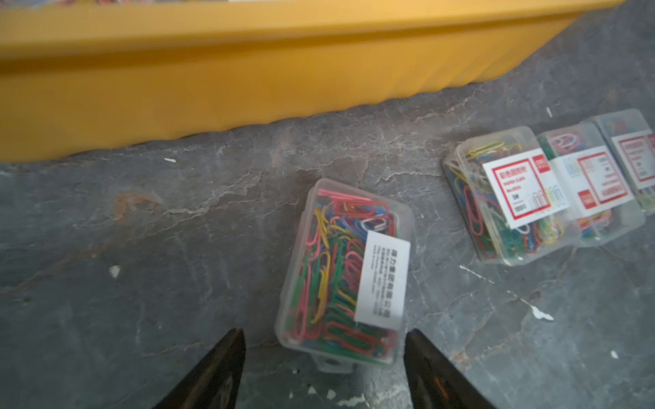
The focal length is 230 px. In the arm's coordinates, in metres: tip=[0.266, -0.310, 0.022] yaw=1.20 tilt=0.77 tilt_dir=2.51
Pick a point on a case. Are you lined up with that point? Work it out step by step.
Case: pixel (340, 272)
Where the gripper would land if lowered vertically: (325, 336)
Offset right in the picture ≈ 0.005 m
Offset up in the picture ≈ 0.024 m
Picture right, in the arm's axes = (cos(yaw), sin(yaw)) = (cos(1.20), sin(1.20)) = (0.362, 0.932)
Picture up, in the arm's axes = (-sin(yaw), cos(yaw)) = (-0.932, 0.362)
Move = offset right * picture right + offset up * picture up = 0.005 * (0.362, 0.932) + 0.024 * (-0.932, 0.362) = (-0.021, 0.013) m
Goal = tip + move = (0.266, -0.310) + (-0.021, 0.013) = (0.245, -0.297) m
Length of the move = sqrt((-0.021)^2 + 0.013^2) = 0.025 m
Lined up (within 0.02 m)? 0.025 >= 0.02, so no
